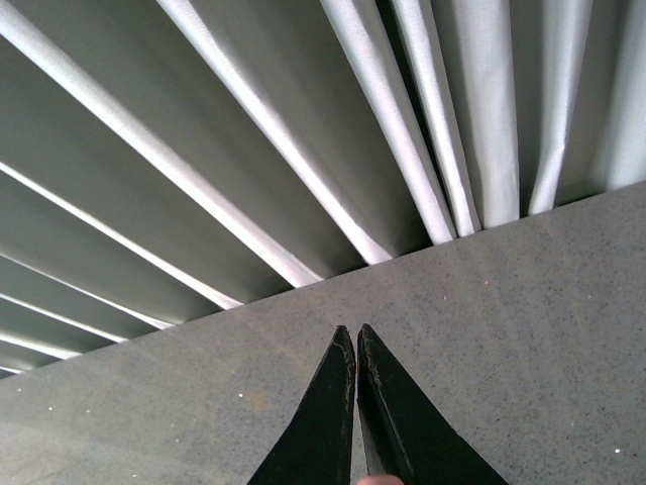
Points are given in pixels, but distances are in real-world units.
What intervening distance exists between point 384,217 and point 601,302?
0.263 m

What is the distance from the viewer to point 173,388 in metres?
0.640

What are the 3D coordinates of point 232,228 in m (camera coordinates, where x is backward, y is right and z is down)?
(-0.508, -0.114, -0.022)

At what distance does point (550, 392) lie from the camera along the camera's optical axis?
0.399 meters

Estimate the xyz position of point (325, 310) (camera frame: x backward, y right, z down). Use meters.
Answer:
(-0.585, 0.004, 0.093)

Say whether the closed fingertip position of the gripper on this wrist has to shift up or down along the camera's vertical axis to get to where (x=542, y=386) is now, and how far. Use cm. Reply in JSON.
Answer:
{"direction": "down", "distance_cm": 12.0}

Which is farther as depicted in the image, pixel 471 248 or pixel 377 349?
pixel 471 248

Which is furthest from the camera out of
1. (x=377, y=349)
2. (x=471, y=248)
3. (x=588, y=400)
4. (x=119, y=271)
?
(x=119, y=271)

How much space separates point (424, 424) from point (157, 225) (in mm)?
523

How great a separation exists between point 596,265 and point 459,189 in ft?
0.565

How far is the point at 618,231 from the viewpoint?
454 mm

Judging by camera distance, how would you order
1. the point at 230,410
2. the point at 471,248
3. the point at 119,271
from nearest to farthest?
the point at 471,248 < the point at 230,410 < the point at 119,271

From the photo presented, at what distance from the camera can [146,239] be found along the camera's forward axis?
52.2cm

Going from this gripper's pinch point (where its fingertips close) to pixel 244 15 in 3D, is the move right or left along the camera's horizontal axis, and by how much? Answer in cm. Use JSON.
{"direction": "left", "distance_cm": 7.1}

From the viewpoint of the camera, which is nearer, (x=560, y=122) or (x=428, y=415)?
(x=428, y=415)

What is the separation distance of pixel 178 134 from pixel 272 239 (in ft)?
0.586

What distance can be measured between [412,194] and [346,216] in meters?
0.088

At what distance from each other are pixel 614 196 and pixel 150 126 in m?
0.525

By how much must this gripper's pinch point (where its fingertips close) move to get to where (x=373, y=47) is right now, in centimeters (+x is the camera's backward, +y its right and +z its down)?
(-23.0, 3.4, -18.6)

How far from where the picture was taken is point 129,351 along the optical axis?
74.0cm

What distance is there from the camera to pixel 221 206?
0.466m

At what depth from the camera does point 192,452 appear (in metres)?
0.558

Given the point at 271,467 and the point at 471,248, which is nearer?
the point at 271,467

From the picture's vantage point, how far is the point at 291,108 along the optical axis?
15.14 inches

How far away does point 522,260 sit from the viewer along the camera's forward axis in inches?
19.23

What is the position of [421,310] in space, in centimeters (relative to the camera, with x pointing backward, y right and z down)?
(-51.4, 12.6, 8.2)

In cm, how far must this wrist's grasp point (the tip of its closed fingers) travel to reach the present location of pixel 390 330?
43.5
